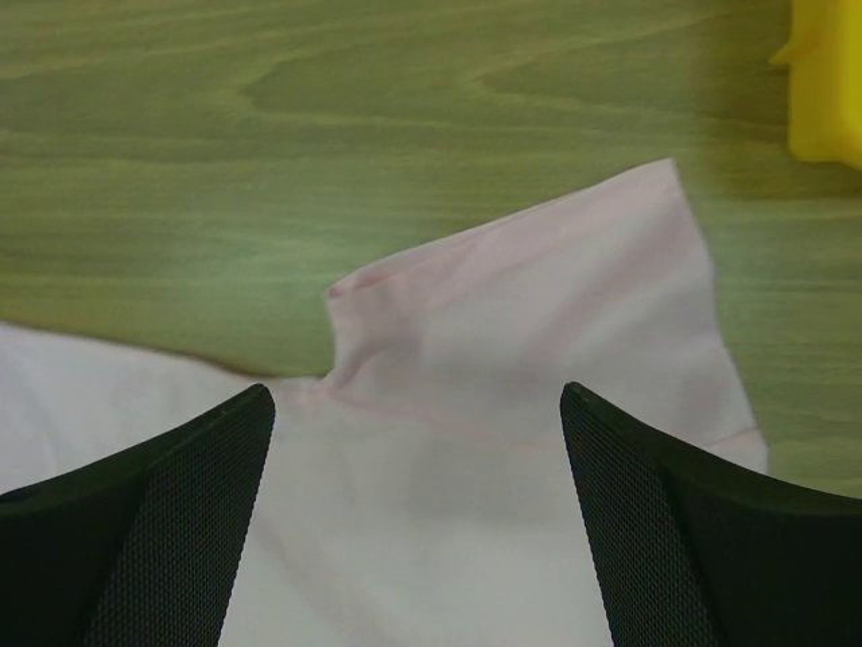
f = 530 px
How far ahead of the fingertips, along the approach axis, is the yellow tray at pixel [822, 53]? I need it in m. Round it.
about 0.09 metres
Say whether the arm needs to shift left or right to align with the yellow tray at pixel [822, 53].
right
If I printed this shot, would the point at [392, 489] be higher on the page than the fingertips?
nope
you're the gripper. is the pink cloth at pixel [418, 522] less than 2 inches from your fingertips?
nope
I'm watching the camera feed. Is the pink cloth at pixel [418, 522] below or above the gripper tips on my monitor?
below
